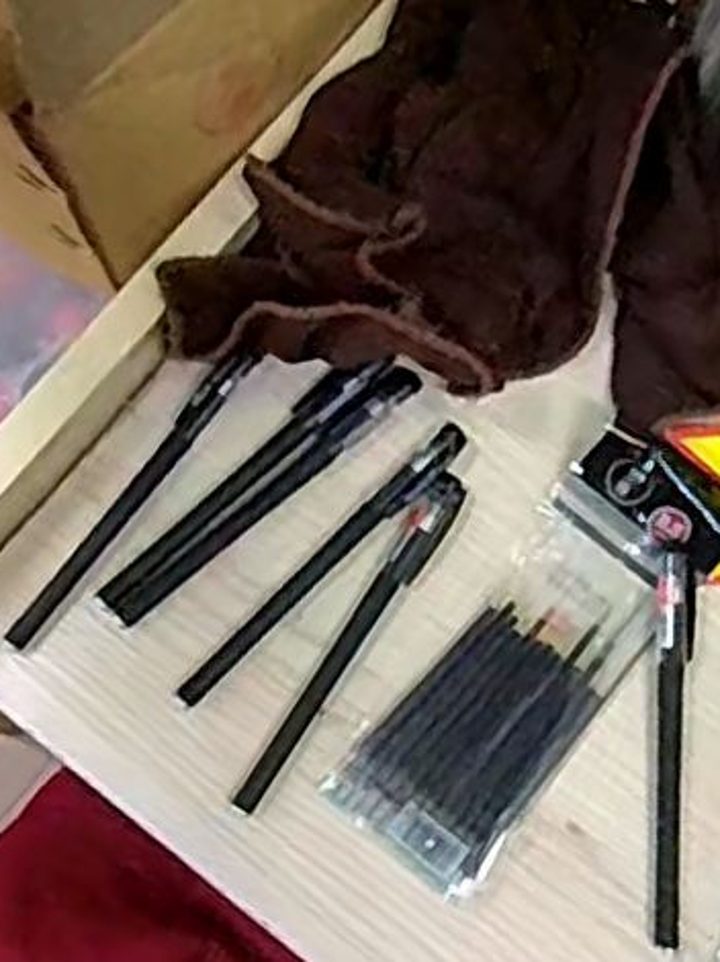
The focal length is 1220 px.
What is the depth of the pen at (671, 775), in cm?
44.0
